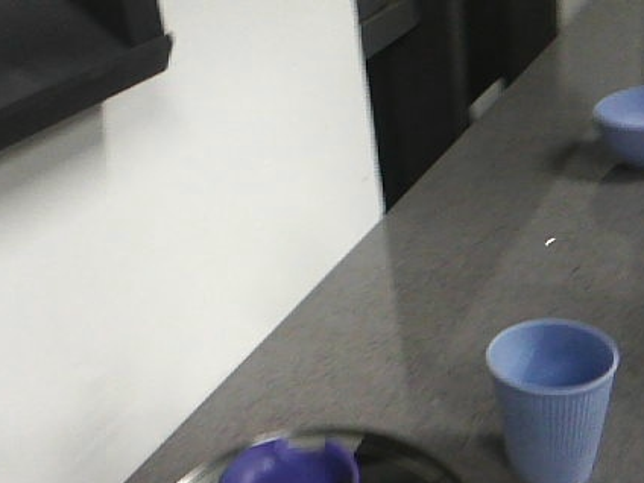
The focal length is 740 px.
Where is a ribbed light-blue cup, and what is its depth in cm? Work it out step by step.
Position in the image: (552, 365)
Edges: (524, 480), (561, 319)
Span in the image = √((561 − 524)² + (480 − 319)²) = 165 px
Actual span ≈ 11.8 cm
Distance = focal length × actual span ÷ span in the image = 740 × 11.8 ÷ 165 = 52.9 cm
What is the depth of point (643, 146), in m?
0.883
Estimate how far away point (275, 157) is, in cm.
72.2
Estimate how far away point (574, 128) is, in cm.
107.7
